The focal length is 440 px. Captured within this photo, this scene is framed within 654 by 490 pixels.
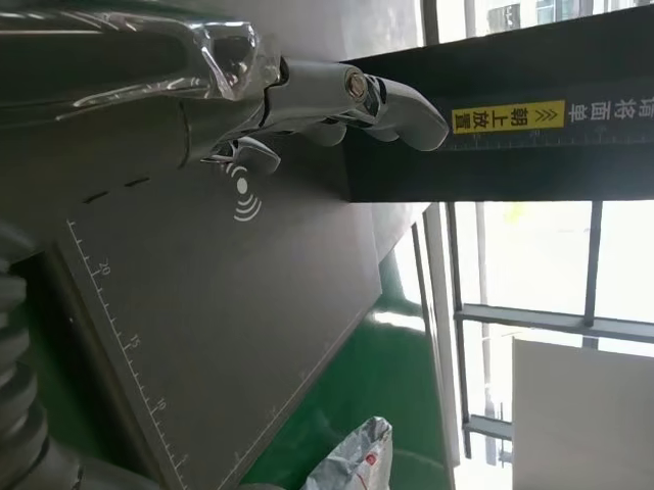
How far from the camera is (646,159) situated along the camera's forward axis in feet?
1.112

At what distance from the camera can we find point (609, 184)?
35.7 centimetres

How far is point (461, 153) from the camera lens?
41.2cm

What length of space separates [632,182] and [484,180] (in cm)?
11.6

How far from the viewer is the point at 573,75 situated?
1.127 ft

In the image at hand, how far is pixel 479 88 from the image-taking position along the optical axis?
1.256ft

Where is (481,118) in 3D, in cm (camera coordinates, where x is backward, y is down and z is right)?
(-39.2, -11.3, 13.8)

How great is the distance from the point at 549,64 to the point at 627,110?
0.070 m

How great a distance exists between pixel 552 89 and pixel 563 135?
0.127 ft

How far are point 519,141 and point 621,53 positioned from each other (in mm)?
94

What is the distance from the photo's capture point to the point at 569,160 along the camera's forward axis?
0.367 metres

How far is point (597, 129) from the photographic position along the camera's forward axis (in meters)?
0.349

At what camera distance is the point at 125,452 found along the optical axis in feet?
0.903

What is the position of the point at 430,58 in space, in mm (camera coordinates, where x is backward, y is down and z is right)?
(-395, -168, 94)

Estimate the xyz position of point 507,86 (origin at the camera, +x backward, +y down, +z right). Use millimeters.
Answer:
(-371, -135, 153)

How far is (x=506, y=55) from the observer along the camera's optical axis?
363 mm
